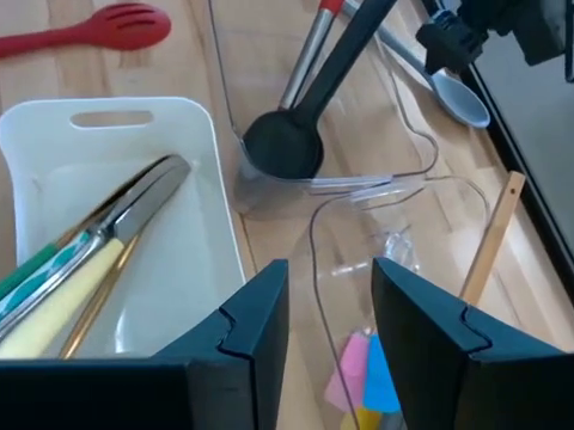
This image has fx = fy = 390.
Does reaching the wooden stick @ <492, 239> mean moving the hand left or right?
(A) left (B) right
(B) right
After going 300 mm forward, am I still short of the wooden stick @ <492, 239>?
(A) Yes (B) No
(B) No
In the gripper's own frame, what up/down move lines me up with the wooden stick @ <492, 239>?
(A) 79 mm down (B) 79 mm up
(A) 79 mm down
